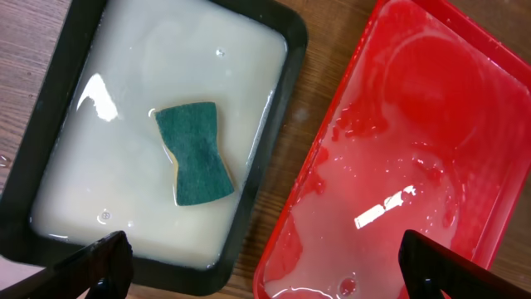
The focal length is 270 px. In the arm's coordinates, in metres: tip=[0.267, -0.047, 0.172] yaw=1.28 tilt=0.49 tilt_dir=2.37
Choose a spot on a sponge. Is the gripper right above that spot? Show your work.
Sponge: at (187, 121)
Going straight down, the gripper lands at: (222, 179)
Gap right in the image ≈ -0.034 m
Gap up in the image ≈ 0.055 m
Image right, in the arm's axes = (cos(yaw), sin(yaw)) = (cos(1.28), sin(1.28)) = (0.287, 0.958)
Image up, in the arm's axes = (-sin(yaw), cos(yaw)) = (-0.958, 0.287)
Move = gap right × image right + gap up × image up = -0.034 × (0.287, 0.958) + 0.055 × (-0.958, 0.287) = (-0.062, -0.017) m
New position = tip + move = (0.267, -0.047) + (-0.062, -0.017) = (0.205, -0.064) m
Distance to move = √((-0.062)² + (-0.017)²) = 0.064 m
Lined up (within 0.02 m)? 0.064 ≥ 0.02, so no
